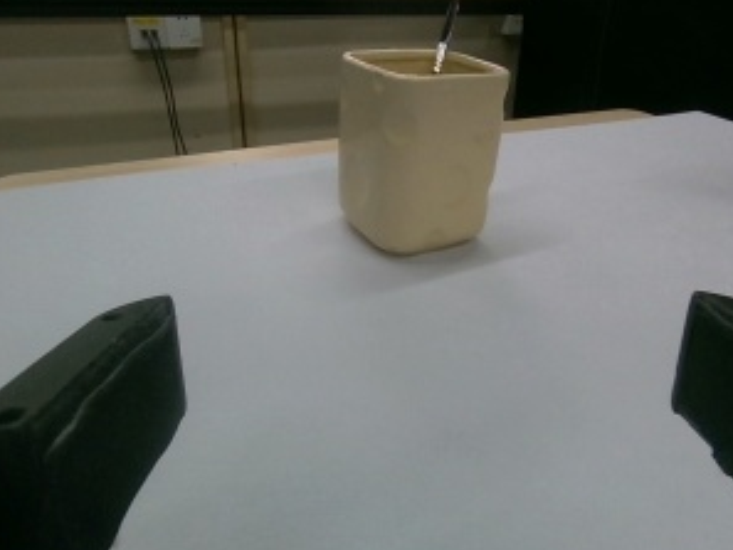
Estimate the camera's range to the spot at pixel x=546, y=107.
Approximately 150.3 centimeters
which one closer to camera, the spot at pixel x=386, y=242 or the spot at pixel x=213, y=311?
The spot at pixel x=213, y=311
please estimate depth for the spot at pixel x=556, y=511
Approximately 18.6 centimeters
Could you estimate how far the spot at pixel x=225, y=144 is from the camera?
Approximately 153.4 centimeters
